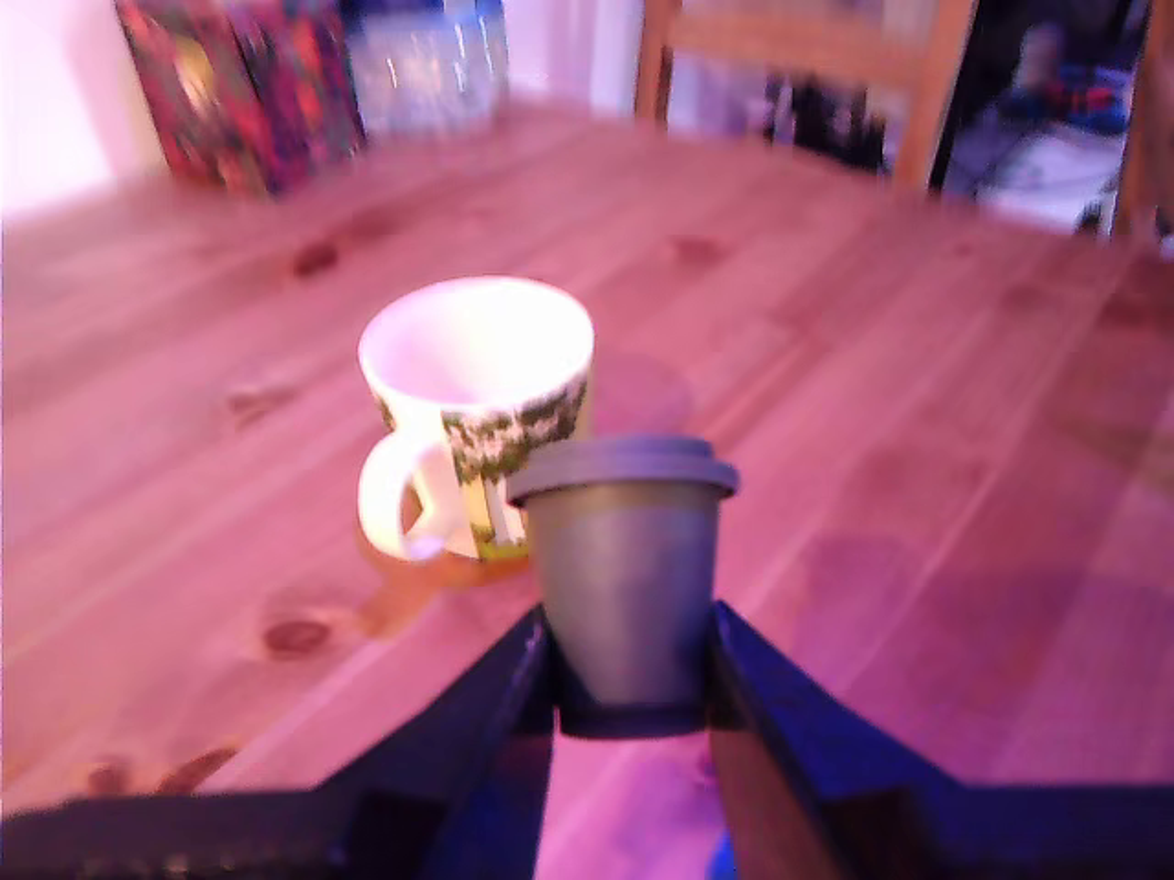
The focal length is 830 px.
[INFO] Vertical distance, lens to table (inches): 9.5
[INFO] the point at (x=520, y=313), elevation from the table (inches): 2.7
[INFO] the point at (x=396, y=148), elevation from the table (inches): 0.0
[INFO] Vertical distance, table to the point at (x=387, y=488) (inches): 2.2
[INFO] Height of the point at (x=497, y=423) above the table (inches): 2.8
